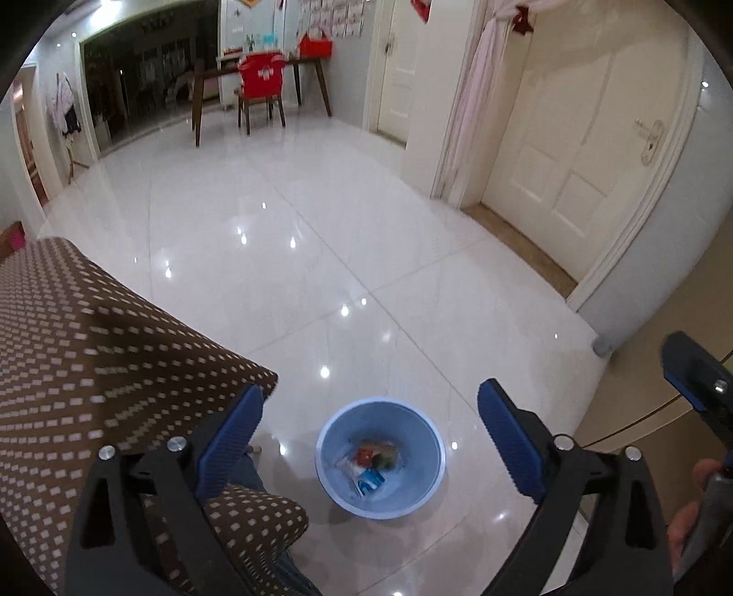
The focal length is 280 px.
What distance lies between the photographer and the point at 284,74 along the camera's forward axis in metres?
2.696

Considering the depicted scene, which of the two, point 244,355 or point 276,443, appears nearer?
point 276,443

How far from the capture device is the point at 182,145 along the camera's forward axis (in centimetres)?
212.7

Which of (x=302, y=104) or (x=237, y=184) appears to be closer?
(x=237, y=184)

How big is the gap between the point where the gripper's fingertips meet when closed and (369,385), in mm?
775

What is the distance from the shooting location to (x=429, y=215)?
4.955ft

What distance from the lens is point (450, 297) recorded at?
45.05 inches

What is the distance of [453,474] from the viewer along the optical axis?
2.345ft

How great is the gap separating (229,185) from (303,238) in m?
0.816

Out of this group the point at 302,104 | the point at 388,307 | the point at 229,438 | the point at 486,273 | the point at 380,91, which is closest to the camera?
the point at 229,438

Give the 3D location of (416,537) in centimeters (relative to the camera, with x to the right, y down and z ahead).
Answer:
(12.9, 63.8, 58.9)

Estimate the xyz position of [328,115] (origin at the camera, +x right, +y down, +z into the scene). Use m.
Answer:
(-0.466, -2.165, 2.662)

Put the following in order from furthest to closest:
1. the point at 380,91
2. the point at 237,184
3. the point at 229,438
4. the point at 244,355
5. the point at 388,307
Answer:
the point at 380,91, the point at 237,184, the point at 388,307, the point at 244,355, the point at 229,438

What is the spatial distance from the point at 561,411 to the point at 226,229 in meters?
1.734

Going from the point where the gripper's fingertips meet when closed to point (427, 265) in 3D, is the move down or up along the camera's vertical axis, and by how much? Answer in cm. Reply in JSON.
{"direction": "up", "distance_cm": 22.3}

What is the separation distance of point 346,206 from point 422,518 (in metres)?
1.452

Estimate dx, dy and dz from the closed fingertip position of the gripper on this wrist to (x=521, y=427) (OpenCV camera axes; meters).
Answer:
(0.049, 0.004, -0.054)

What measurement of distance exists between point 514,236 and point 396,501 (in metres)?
1.533

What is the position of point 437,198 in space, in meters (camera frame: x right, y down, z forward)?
(0.424, -0.677, 1.649)

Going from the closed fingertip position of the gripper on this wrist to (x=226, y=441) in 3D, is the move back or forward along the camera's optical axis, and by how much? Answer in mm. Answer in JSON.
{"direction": "back", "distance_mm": 52}

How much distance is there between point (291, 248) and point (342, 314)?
17.03 inches

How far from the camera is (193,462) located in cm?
6.1

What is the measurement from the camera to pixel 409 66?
1707 millimetres

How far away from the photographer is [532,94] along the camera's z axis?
1.013 m

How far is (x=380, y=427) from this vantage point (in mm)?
668

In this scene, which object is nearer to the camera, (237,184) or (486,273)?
(486,273)

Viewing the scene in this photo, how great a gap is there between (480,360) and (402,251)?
2.002ft
